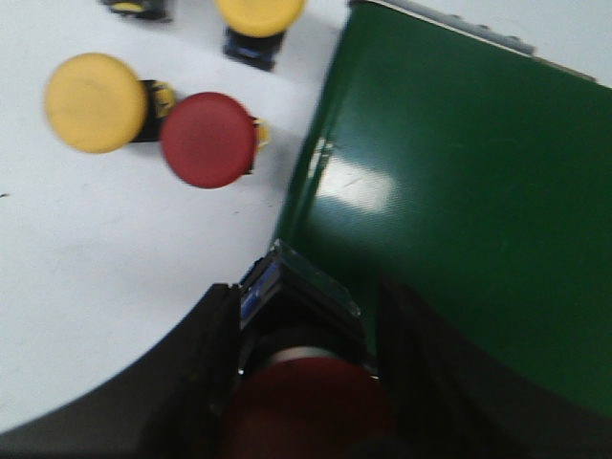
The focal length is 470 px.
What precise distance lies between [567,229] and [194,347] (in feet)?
0.603

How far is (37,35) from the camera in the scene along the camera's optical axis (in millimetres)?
246

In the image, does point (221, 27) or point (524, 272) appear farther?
point (221, 27)

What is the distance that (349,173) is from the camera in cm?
19.9

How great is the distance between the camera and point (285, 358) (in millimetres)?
105

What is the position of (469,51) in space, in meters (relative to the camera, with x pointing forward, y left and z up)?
(0.196, -0.068, 0.065)

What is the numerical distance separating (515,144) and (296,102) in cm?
11.5

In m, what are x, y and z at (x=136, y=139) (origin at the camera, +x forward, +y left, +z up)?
(0.221, 0.080, 0.033)

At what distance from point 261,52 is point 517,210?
0.139 meters

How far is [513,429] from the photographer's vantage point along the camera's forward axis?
6.2cm

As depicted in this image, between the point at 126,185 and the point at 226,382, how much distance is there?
0.177 meters

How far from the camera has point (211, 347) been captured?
3.66 inches

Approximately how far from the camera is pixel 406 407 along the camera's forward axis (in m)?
0.099

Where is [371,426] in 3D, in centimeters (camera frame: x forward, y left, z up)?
(9.7, -1.3, -4.5)

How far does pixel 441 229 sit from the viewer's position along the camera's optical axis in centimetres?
20.5

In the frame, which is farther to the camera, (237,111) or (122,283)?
(122,283)

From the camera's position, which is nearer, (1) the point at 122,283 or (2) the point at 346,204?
(2) the point at 346,204

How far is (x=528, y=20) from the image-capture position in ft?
0.872

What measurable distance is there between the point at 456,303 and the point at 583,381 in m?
0.073

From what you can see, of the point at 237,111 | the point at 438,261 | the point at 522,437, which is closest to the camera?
the point at 522,437

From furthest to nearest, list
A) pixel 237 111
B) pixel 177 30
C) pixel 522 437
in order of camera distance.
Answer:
1. pixel 177 30
2. pixel 237 111
3. pixel 522 437

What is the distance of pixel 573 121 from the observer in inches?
8.03
